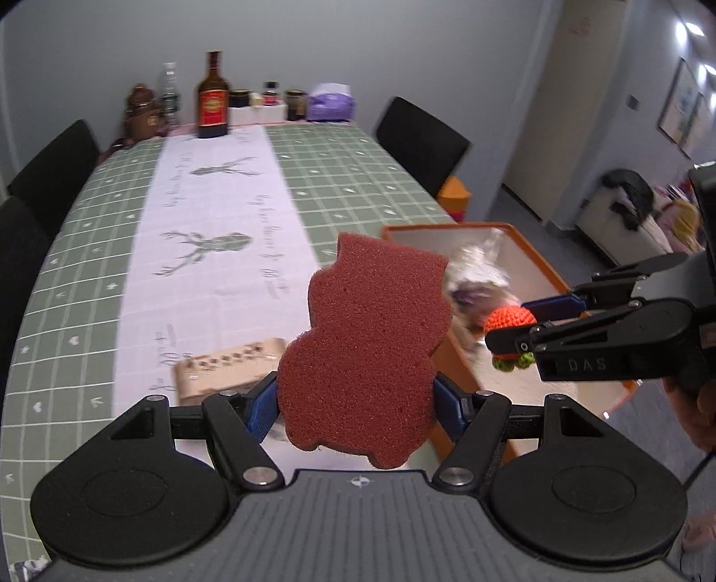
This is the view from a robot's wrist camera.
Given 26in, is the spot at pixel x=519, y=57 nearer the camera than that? No
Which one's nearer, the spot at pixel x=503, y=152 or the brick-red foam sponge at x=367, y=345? The brick-red foam sponge at x=367, y=345
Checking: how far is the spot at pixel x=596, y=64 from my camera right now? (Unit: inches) 58.2in
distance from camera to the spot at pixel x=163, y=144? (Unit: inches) 29.2in
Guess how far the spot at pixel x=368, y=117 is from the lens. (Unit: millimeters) 1105mm
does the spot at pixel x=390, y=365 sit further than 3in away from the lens Yes
